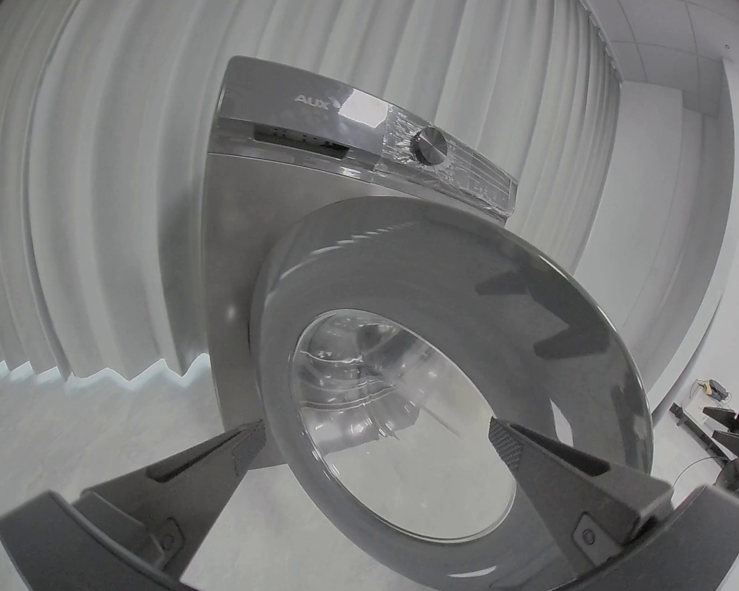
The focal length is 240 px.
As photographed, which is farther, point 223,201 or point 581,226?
point 581,226

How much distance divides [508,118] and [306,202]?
3.654ft

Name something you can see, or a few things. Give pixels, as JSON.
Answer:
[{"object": "door glass", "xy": [400, 420]}]

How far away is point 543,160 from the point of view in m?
1.038

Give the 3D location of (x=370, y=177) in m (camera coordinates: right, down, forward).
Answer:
(0.001, -0.165, 0.315)

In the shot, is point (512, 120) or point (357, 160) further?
point (512, 120)

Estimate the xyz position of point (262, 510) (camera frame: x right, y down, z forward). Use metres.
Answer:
(-0.264, 0.524, 0.422)

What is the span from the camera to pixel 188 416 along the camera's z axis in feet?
1.931

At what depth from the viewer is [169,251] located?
0.541 meters

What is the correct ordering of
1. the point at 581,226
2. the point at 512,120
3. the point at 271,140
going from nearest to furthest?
the point at 271,140, the point at 512,120, the point at 581,226

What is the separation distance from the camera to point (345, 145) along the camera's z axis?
0.891 feet

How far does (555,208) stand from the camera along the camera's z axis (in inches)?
50.71

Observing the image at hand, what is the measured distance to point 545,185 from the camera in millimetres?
1133

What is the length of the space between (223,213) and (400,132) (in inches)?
10.39

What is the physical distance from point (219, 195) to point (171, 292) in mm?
543

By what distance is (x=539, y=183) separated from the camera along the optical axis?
43.46 inches

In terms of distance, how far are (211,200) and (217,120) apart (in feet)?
0.301

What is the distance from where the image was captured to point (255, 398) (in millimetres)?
394
